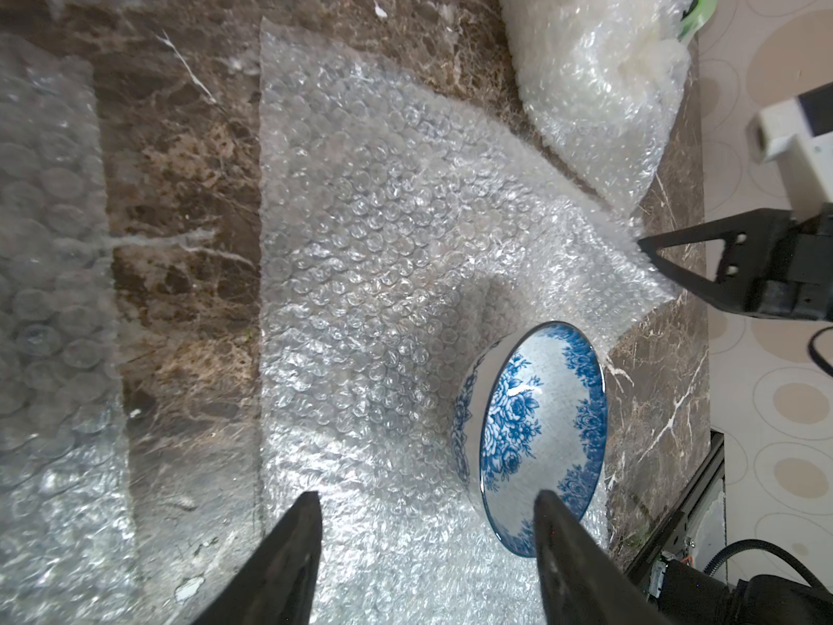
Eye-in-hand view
<question>Which way is the blue-patterned bowl near (530, 426), left or right of the gripper jaws? Reply in plain English.</question>
<answer>From the hand's current position, the blue-patterned bowl near (530, 426) is to the right.</answer>
<question>How far does the TCP still need to travel forward to reach the level of the blue-patterned bowl near (530, 426)? Use inches. Reply in plain English.</question>
<answer>Along the gripper's pointing direction, the blue-patterned bowl near (530, 426) lies ahead of the fingertips by 4.3 in.</answer>
